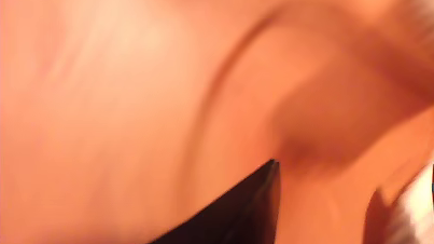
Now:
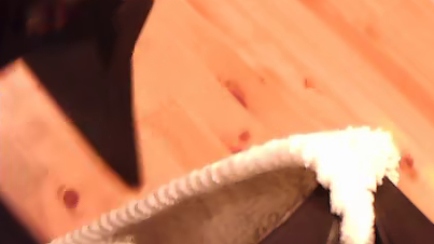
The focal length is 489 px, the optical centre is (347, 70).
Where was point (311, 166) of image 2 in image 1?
moved
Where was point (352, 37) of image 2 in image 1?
out of view
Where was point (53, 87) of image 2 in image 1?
moved
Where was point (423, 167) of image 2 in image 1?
out of view
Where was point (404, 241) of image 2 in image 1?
on the gripper
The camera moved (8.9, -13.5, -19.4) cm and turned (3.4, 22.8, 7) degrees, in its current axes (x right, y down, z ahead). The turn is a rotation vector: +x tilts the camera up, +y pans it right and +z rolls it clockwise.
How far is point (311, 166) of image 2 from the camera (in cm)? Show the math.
In image 1: it moved, so can't triangulate
Depth by eye ≈ 11.3 cm
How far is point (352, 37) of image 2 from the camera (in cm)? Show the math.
In image 1: out of view, so can't triangulate
Depth by eye ≈ 67.8 cm
